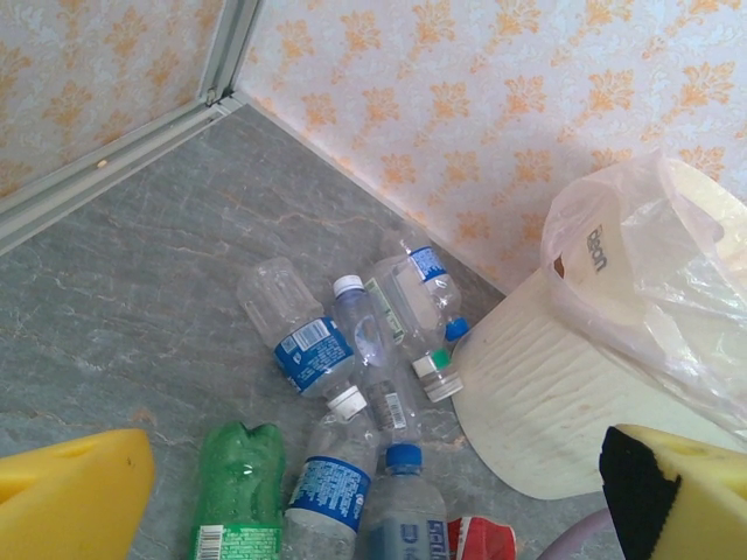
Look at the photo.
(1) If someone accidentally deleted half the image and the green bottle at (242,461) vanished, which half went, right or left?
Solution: left
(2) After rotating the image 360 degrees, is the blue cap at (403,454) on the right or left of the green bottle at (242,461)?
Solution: right
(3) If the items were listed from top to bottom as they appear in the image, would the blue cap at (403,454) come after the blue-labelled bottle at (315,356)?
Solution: yes
